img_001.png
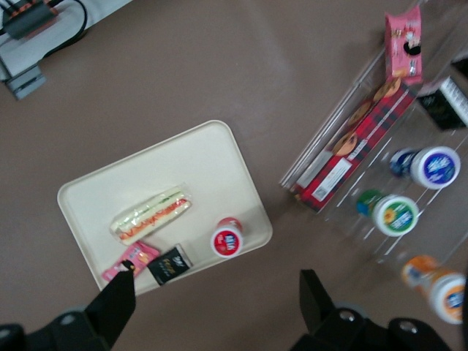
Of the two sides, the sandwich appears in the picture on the left.
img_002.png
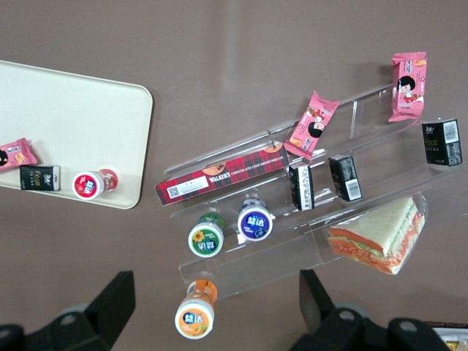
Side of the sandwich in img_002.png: right.
